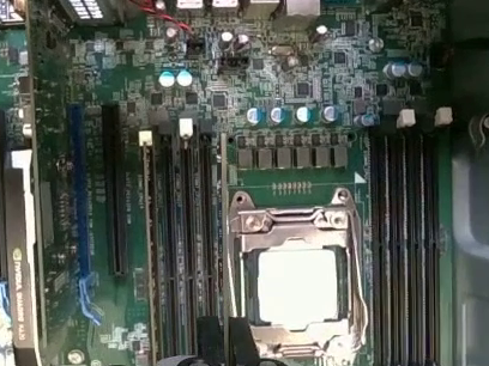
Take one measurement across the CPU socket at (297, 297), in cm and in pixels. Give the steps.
Real size ≈ 8.2 cm
Endpoints: (295, 209), (300, 357)
Size in pixels = √((300 − 295)² + (357 − 209)²) = 148 px
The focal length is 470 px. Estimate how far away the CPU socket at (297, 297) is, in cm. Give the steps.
Depth = focal length × real size / size in pixels = 470 × 8.2 / 148 = 26.0 cm
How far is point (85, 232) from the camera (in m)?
0.25
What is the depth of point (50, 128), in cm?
20.2
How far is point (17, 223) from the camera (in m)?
0.18
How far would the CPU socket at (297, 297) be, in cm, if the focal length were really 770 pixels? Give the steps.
Depth = focal length × real size / size in pixels = 770 × 8.2 / 148 = 42.7 cm
